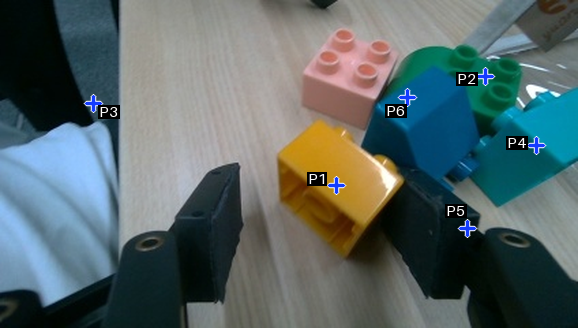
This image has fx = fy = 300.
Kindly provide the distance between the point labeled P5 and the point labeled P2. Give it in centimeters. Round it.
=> 8 cm
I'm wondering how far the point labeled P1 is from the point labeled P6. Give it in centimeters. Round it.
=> 4 cm
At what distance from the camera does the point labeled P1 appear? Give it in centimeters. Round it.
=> 7 cm
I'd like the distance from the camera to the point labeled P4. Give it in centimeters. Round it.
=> 9 cm
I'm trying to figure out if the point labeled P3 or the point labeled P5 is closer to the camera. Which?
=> The point labeled P5
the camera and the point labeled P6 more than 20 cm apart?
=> No
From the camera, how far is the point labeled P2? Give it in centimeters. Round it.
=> 12 cm
